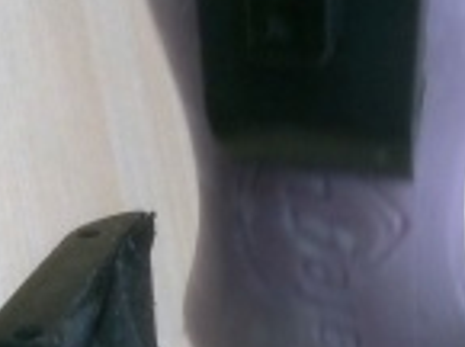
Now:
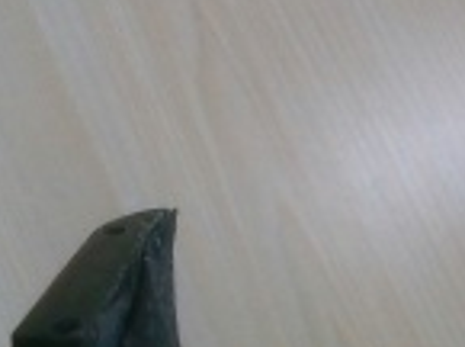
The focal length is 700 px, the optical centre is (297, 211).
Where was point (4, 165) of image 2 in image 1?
hidden
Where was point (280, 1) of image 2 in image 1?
hidden
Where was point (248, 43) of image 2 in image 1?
hidden
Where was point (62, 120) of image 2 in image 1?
hidden
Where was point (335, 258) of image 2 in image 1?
out of view
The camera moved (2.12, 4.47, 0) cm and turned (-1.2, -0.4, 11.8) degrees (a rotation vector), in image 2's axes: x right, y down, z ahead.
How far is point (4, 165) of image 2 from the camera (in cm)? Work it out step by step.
Same point in image 1: hidden, so can't triangulate
Depth by eye ≈ 20.3 cm
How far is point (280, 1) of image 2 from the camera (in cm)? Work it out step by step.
Same point in image 1: hidden, so can't triangulate
Depth by eye ≈ 31.6 cm
